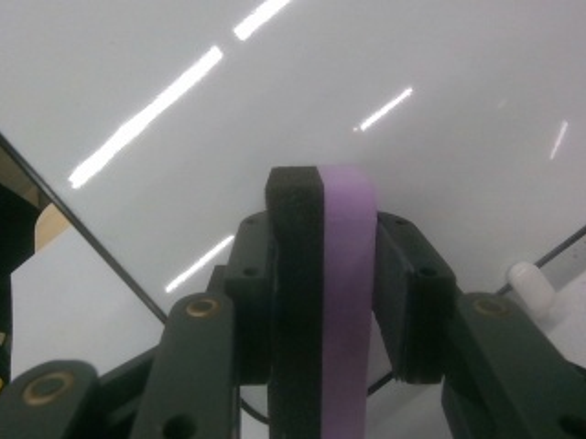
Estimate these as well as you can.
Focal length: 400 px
distance the spot at (x=396, y=86) and the eraser at (x=325, y=284)
Reply in plain English.

distance from the spot at (x=396, y=86) to the eraser at (x=325, y=284) is roughly 8.8 centimeters

distance the spot at (x=541, y=322) and the spot at (x=520, y=235)
Reply in plain English.

distance from the spot at (x=541, y=322) to the spot at (x=520, y=235) is roughly 4.7 centimeters

distance the spot at (x=286, y=326) and the spot at (x=213, y=348)
Reply in plain English.

distance from the spot at (x=286, y=326) to the spot at (x=213, y=348) is roughly 3.7 centimeters

distance the spot at (x=152, y=260) and the spot at (x=154, y=160)
Reply in plain English.

distance from the spot at (x=152, y=260) to the spot at (x=154, y=160) is roughly 3.8 centimeters

Work out how far the spot at (x=396, y=86) is from the camera's viewpoint. Reply in plain English.

The distance from the camera to the spot at (x=396, y=86) comes out to 14.5 centimeters.

distance from camera to the spot at (x=520, y=235)? Reply in plain English.

The image puts the spot at (x=520, y=235) at a depth of 15.9 centimeters.

Looking at this photo, what's the depth of the spot at (x=213, y=348)? Reply in plain English.

From the viewpoint of this photo, the spot at (x=213, y=348) is 5.8 centimeters away.

How far does the spot at (x=152, y=260) lie from the point of view of this shot? Reply in plain English.

Seen from the camera, the spot at (x=152, y=260) lies at a depth of 15.0 centimeters.

